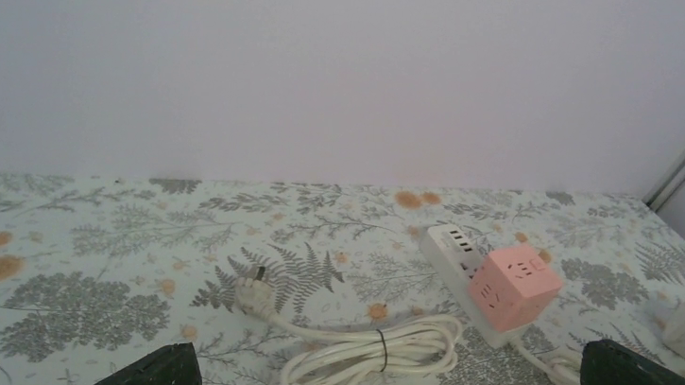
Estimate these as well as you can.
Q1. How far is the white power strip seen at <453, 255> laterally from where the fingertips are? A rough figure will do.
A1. right by 8 cm

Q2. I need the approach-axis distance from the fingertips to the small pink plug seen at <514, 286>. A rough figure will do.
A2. 25 cm

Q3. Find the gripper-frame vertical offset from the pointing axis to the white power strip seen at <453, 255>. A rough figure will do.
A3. down by 17 cm

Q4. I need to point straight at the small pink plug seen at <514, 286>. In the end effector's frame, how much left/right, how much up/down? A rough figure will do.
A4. right by 12 cm / down by 15 cm

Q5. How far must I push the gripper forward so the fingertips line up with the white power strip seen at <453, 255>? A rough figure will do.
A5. 35 cm

